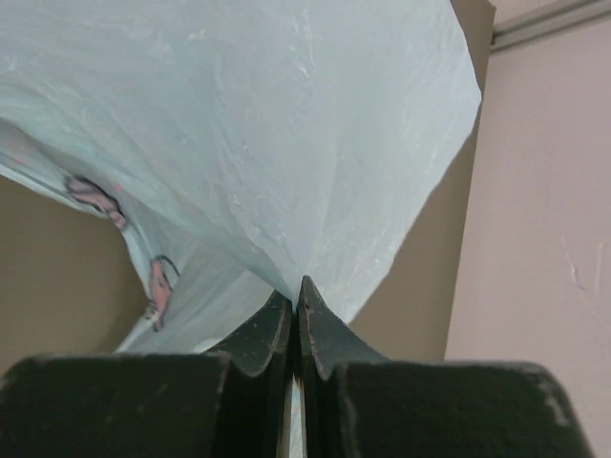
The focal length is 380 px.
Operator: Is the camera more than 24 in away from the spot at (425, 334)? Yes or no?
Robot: No.
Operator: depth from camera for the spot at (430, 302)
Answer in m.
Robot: ~0.455 m.
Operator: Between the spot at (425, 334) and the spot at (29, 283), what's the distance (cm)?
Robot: ~39.9 cm.
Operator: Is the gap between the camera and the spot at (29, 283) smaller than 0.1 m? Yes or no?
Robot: No.
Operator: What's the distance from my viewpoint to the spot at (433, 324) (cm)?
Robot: ~46.2 cm.
